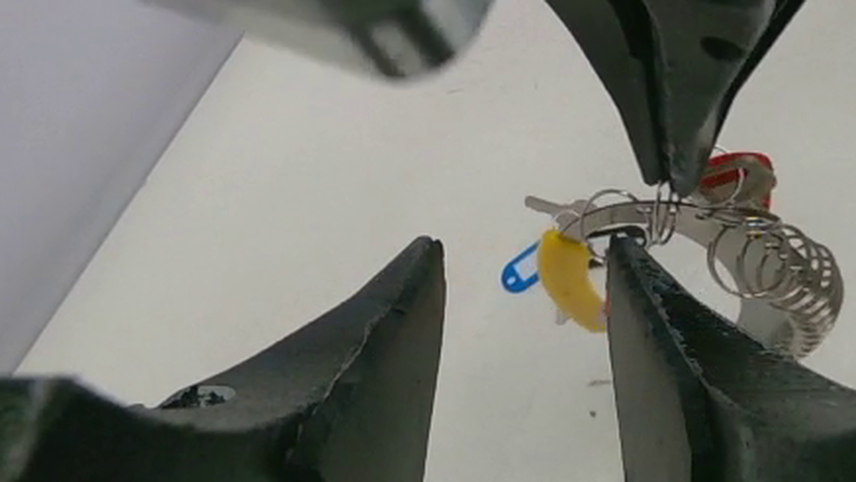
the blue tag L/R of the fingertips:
left
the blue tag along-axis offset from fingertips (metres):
0.157
